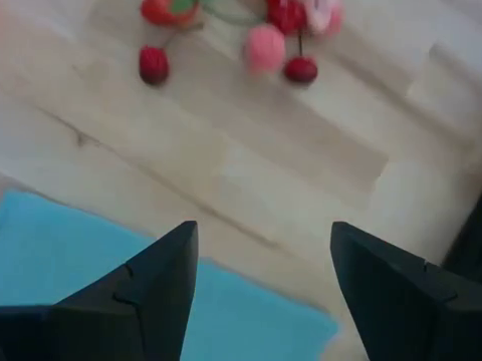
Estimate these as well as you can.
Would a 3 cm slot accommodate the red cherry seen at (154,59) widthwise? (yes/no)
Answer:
Yes
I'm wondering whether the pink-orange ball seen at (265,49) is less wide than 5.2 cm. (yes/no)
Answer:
Yes
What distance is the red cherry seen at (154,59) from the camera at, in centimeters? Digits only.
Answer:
18.9
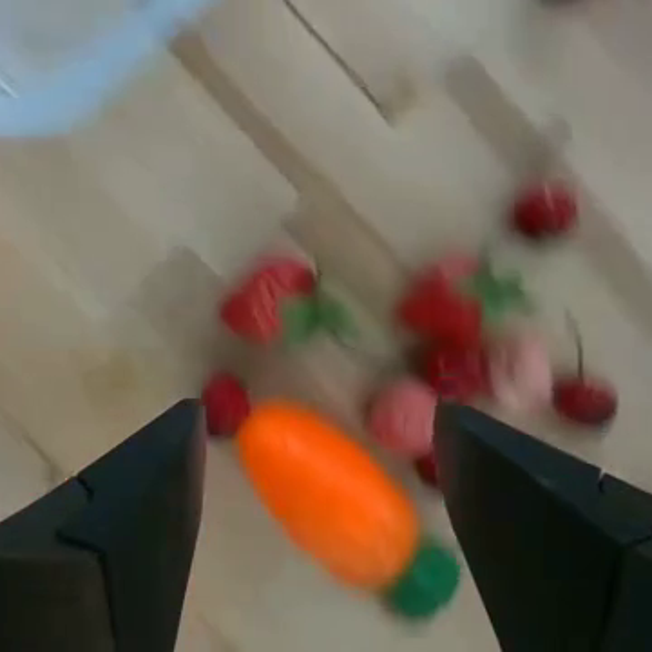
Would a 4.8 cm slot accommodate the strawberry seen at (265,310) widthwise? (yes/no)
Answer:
Yes
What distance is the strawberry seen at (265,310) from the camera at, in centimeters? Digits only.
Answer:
19.0
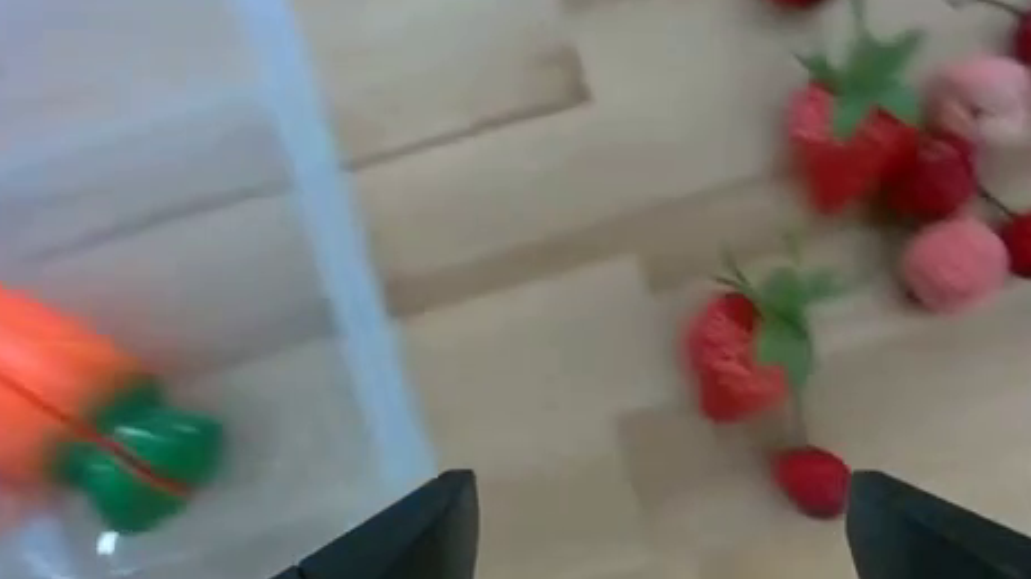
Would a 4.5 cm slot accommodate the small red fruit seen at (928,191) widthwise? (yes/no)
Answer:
Yes
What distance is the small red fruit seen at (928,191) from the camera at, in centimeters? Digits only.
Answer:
19.2
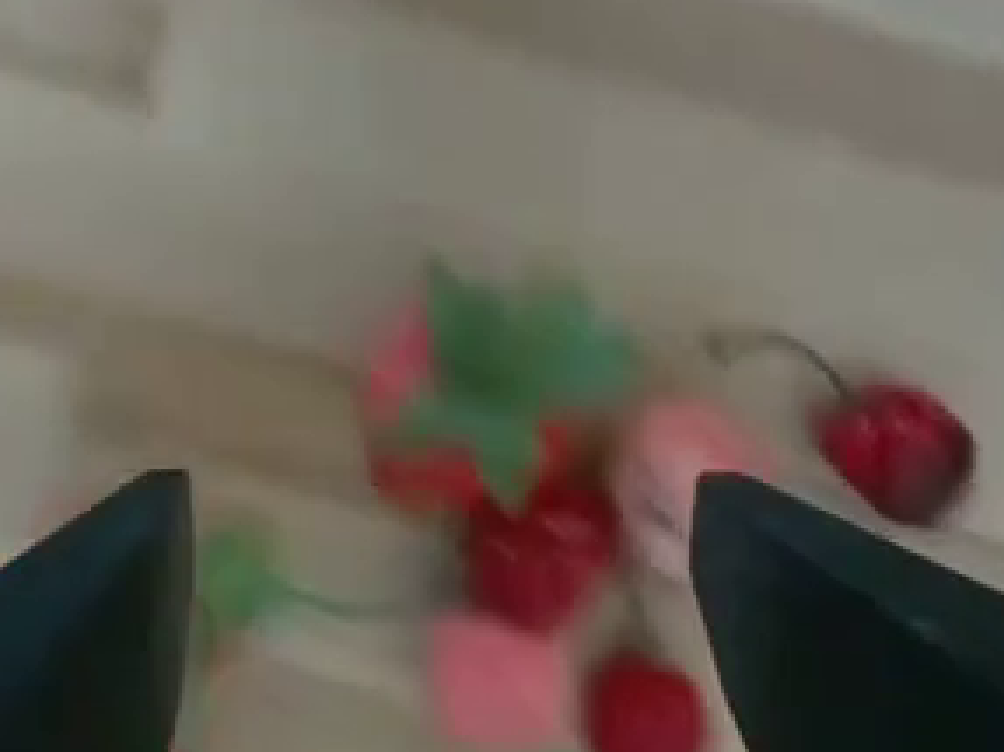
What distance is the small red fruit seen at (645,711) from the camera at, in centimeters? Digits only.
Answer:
18.3
